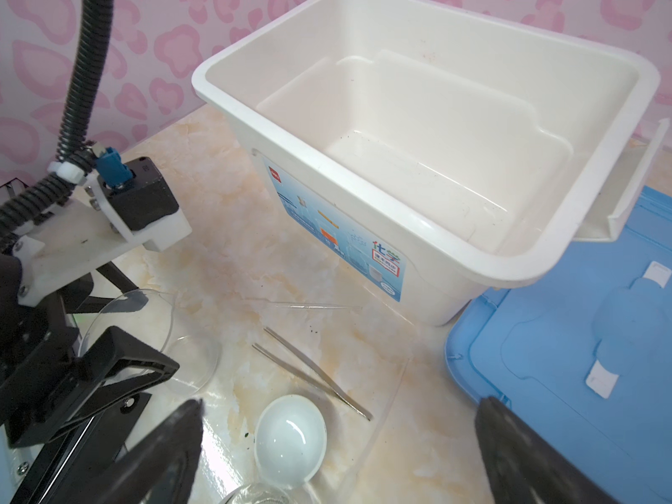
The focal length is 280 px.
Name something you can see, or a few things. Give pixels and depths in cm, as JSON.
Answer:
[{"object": "white dome", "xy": [290, 438], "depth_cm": 25.5}]

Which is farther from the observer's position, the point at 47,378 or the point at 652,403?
the point at 652,403

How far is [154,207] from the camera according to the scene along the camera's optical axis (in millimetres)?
172

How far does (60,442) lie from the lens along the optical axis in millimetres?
240

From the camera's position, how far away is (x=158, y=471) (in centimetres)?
7.2

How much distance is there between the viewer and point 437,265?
184mm

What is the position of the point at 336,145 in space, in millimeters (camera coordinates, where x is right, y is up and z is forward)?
(1, 158, 447)

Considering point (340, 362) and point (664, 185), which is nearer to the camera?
point (340, 362)

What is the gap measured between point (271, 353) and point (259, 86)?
0.900ft

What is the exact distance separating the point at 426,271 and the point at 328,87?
29.4 centimetres

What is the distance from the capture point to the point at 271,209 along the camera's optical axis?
402mm

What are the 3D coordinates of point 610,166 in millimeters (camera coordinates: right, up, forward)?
(164, 48, 167)

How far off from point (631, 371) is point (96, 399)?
0.432 meters

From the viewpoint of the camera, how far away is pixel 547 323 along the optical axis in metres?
0.286

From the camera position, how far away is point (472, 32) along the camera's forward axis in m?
0.275

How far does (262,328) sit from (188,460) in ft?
0.778

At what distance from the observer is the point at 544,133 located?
0.919ft
